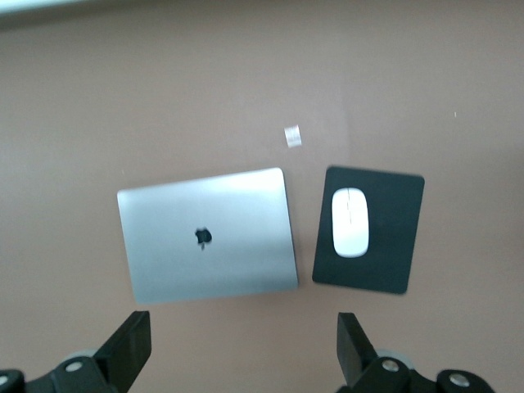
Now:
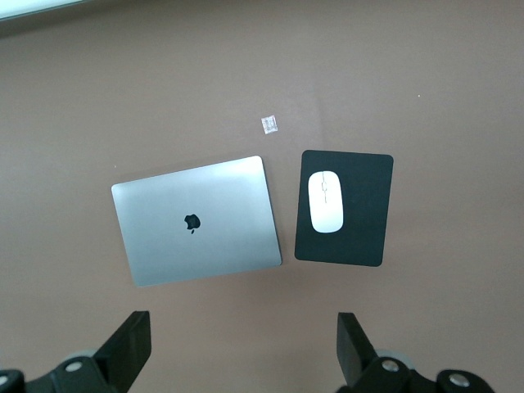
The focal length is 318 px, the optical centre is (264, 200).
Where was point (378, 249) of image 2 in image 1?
[403, 277]
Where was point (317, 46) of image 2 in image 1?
[349, 55]
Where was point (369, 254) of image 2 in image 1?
[393, 281]
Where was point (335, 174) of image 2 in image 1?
[361, 193]
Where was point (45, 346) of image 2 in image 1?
[31, 363]
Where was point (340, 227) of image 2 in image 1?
[364, 250]
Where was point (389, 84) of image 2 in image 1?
[424, 100]
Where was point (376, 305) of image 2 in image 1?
[398, 338]
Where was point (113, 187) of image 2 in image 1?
[118, 193]
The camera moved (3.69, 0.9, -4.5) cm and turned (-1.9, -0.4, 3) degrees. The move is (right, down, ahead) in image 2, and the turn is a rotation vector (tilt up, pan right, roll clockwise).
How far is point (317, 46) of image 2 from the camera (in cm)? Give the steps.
Same point in image 1: (349, 55)
Lens distortion: small
Corrected for the turn = (349, 55) rotated by (1.9, 0.4, -3) degrees = (345, 37)
Shift in x = 345 - 317 = 28 px
Pixels from centre = 345 - 264 = 81 px
Depth = (focal length × move right - pixels from centre × move ahead) / shift = (318 × 3.69 - 81 × (-4.5)) / 28 = (1173.42 - (-364.5)) / 28 = 1537.92 / 28 = 54.9 cm
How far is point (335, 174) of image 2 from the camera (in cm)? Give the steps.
Same point in image 1: (361, 193)
Lens distortion: small
Corrected for the turn = (361, 193) rotated by (1.9, 0.4, -3) degrees = (363, 177)
Shift in x = 363 - 335 = 28 px
Pixels from centre = 363 - 264 = 99 px
Depth = (focal length × move right - pixels from centre × move ahead) / shift = (318 × 3.69 - 99 × (-4.5)) / 28 = (1173.42 - (-445.5)) / 28 = 1618.92 / 28 = 57.8 cm
